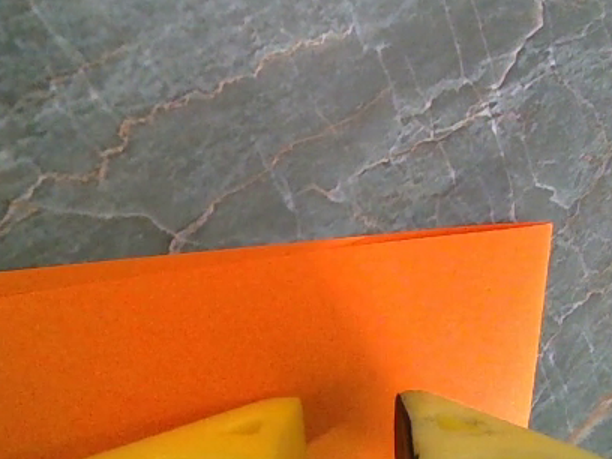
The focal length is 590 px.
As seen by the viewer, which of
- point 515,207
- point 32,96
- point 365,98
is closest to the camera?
point 32,96

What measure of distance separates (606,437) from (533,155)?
0.080 meters

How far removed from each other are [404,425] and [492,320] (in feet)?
0.109

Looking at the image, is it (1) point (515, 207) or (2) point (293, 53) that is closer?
(2) point (293, 53)

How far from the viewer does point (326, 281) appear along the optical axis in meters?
0.090

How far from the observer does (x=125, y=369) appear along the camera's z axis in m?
0.078

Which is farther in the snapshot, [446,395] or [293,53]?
[446,395]

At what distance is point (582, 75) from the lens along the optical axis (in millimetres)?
112

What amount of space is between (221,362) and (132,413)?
0.043ft

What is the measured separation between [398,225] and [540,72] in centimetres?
4.1

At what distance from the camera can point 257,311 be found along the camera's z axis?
0.281 ft

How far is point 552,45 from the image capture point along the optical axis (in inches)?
4.20

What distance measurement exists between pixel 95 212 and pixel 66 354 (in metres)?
0.018

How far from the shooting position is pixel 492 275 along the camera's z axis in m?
0.108

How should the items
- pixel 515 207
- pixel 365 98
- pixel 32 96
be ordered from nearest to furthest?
pixel 32 96
pixel 365 98
pixel 515 207

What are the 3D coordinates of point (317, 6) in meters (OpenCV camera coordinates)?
(0.002, -0.031, 0.082)

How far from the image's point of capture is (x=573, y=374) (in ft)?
0.432

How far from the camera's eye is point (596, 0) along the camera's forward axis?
110mm

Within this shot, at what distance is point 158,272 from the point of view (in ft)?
0.256

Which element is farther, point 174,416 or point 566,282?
point 566,282

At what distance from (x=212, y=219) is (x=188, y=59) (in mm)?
21

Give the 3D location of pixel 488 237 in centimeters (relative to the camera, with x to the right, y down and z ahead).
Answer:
(3.3, 0.1, 10.6)

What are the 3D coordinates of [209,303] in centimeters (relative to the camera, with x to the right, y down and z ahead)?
(-1.3, 1.0, 8.2)
